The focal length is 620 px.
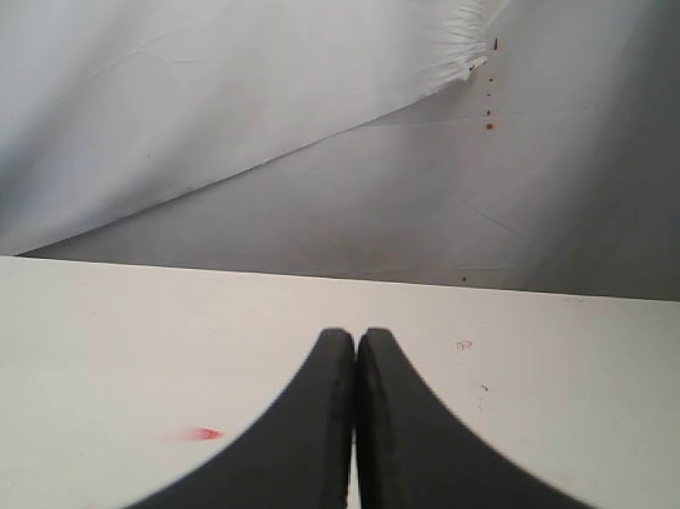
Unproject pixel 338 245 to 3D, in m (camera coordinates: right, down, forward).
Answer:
(-0.002, -0.014, 0.955)

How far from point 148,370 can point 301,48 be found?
0.498 metres

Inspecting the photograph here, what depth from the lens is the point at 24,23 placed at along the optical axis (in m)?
0.829

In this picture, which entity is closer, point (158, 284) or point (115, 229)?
point (158, 284)

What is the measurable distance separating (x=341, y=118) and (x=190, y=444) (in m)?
0.545

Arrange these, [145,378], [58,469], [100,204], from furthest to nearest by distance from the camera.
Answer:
[100,204] > [145,378] > [58,469]

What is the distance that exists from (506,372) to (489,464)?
497 mm

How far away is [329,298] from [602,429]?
28.9cm

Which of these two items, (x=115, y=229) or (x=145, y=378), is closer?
(x=145, y=378)

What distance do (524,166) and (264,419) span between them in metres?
0.865

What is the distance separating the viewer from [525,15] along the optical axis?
2.661 ft

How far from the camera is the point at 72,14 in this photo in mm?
825

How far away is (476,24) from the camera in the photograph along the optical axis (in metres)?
0.795

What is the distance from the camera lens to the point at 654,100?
841 millimetres

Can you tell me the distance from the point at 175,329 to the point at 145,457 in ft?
0.563

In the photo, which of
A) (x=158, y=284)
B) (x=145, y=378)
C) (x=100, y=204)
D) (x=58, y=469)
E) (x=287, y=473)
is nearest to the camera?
(x=287, y=473)

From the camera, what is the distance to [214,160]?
91.0 centimetres

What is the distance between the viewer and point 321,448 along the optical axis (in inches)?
2.91

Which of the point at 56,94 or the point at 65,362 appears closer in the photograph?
the point at 65,362

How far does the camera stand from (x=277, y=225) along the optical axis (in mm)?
950

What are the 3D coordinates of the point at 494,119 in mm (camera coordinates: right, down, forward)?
(218, -191, 865)

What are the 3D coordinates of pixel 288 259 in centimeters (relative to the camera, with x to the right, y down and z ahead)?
(-8.1, 0.8, 97.2)

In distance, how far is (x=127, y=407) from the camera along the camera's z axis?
1.613ft
